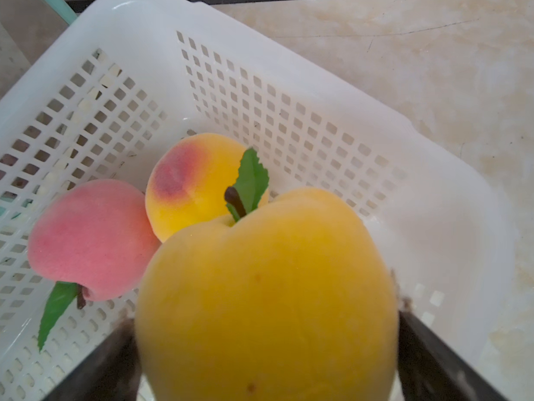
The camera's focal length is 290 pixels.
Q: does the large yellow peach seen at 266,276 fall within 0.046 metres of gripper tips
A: Yes.
